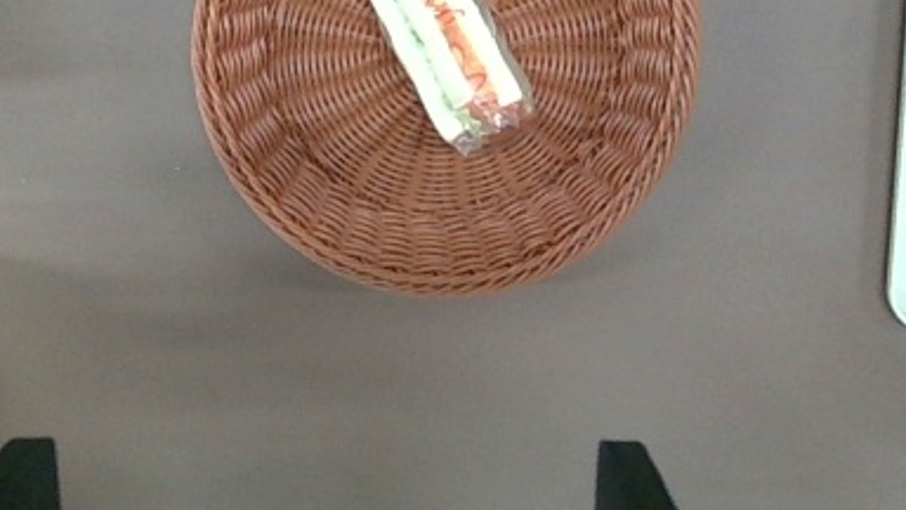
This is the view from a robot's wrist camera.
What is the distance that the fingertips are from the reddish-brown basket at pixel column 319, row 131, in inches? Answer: 16.9
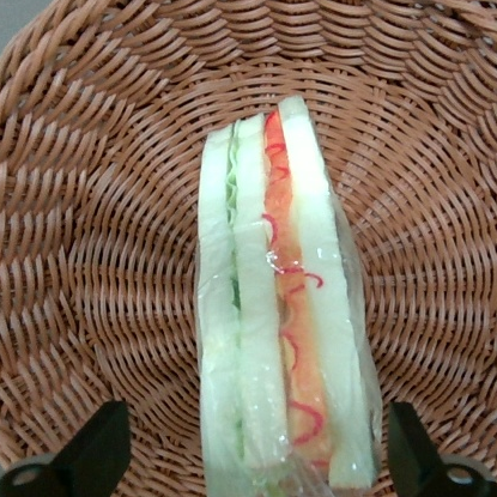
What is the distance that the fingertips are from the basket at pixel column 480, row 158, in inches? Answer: 5.8
